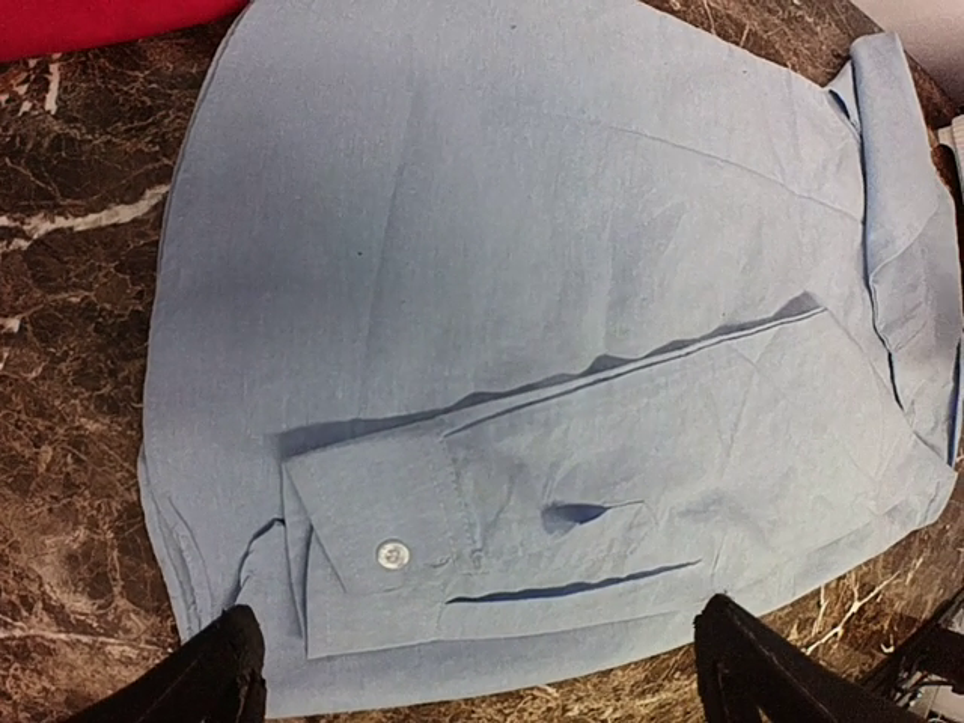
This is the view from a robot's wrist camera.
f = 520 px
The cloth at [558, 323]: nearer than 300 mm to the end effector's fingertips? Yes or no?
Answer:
Yes
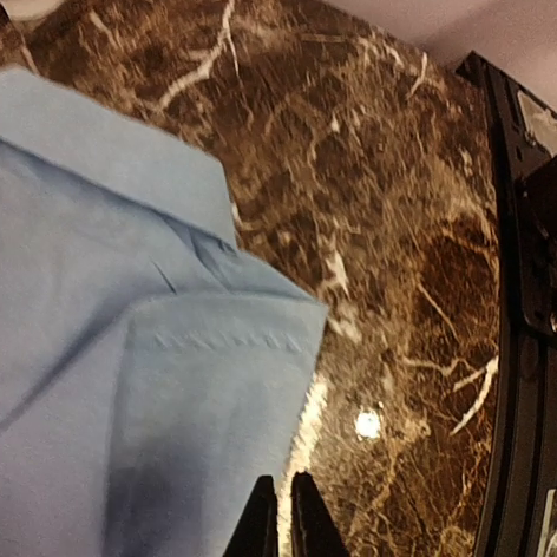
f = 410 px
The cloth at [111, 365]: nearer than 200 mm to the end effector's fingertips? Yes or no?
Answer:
Yes
